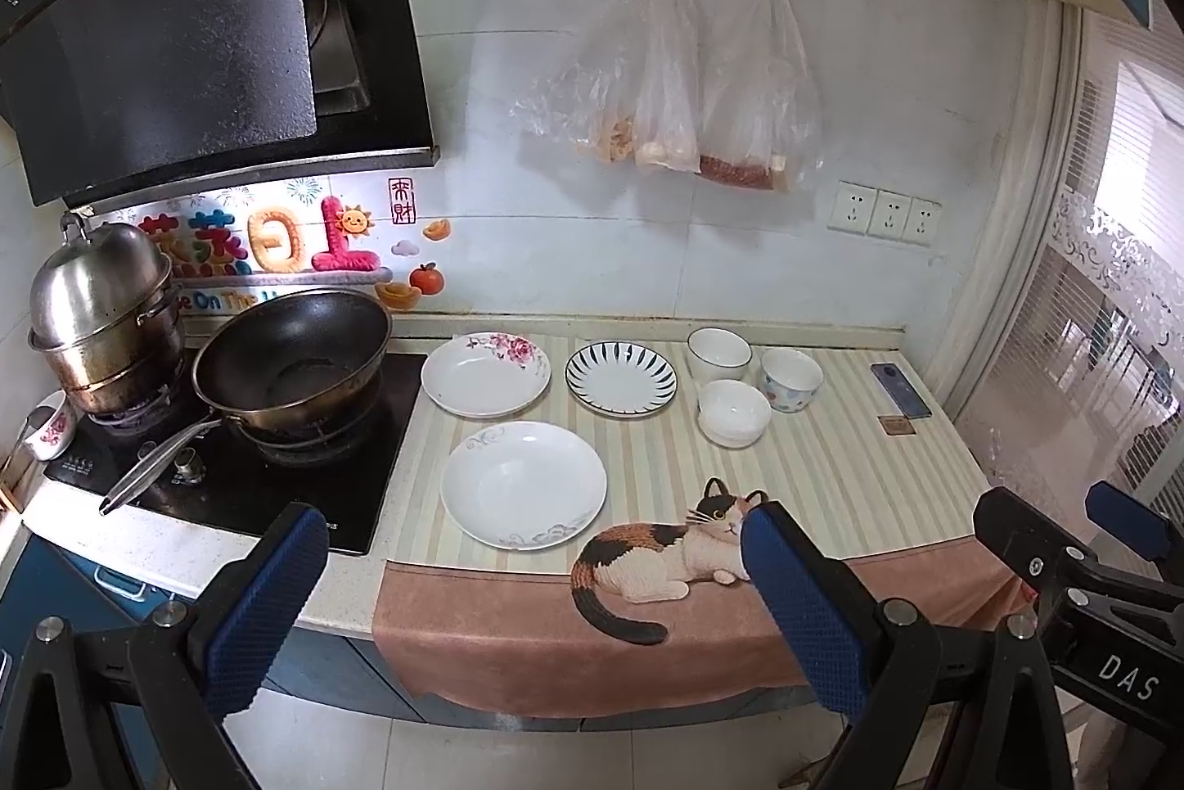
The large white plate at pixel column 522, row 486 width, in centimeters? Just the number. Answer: 21.6
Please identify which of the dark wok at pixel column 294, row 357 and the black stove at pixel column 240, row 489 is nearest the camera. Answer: black stove
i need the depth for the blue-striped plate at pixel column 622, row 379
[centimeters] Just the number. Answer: 82.1
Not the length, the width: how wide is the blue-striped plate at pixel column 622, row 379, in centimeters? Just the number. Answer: 18.1
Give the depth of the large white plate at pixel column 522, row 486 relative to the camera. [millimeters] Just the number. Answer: 649
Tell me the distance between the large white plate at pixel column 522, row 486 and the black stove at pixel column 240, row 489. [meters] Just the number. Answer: 0.408
